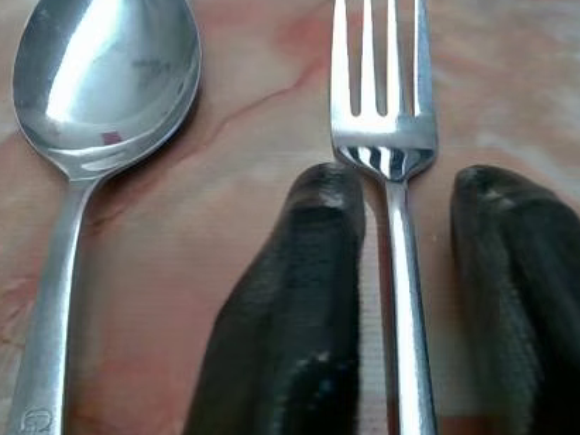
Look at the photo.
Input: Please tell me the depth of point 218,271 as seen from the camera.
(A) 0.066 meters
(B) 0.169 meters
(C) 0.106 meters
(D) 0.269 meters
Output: C
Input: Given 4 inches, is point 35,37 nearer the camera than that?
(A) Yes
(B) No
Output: B
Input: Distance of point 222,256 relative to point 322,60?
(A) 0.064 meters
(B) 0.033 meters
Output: A
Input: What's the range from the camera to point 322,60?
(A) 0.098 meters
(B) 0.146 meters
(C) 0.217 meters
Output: B
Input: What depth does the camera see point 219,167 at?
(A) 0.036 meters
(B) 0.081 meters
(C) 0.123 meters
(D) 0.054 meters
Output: C
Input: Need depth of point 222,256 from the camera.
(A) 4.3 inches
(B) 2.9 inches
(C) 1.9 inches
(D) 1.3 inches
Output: A
